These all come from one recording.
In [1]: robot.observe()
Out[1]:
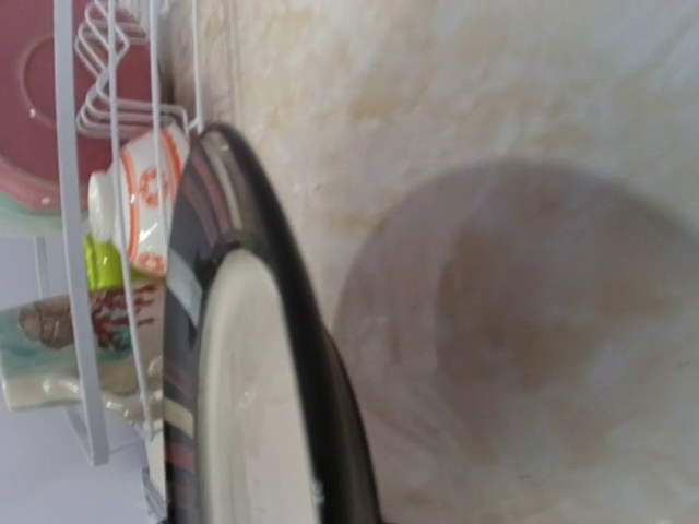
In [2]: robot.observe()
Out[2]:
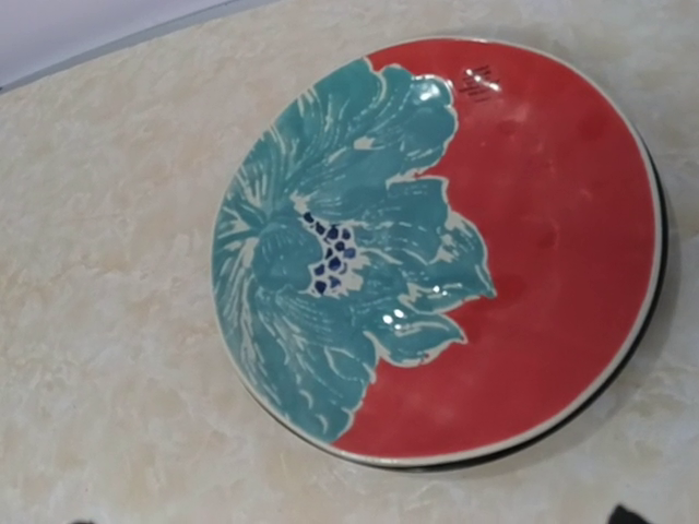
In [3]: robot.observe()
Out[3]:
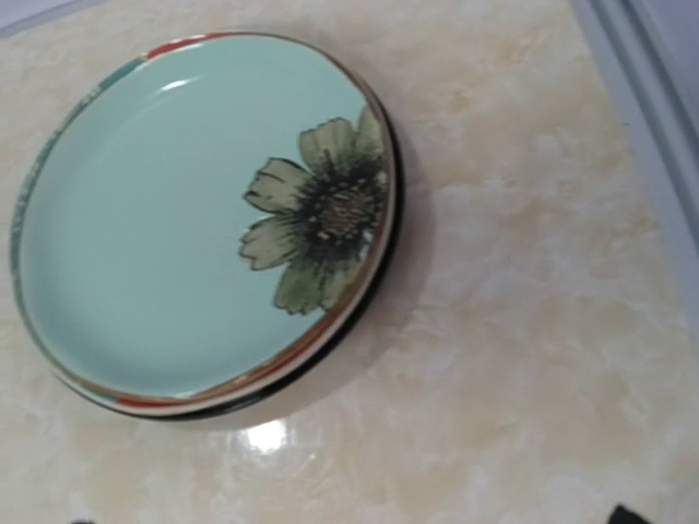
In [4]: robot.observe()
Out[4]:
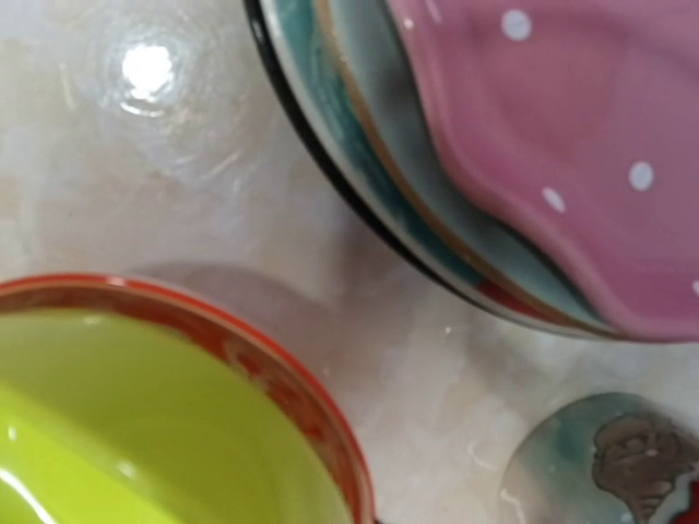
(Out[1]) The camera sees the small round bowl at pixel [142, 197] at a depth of 0.353 metres.
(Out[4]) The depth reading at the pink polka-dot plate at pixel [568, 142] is 0.113 metres.
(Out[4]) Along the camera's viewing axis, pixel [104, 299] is 0.099 metres out.
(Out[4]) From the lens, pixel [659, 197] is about 0.116 metres away.
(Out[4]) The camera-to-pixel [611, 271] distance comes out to 0.110 metres.
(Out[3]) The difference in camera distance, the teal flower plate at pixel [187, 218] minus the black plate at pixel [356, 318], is 0.044 metres.
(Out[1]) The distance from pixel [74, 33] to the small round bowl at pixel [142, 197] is 0.164 metres.
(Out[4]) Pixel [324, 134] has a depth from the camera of 0.118 metres.
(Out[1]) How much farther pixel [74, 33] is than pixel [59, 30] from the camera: 0.104 metres.
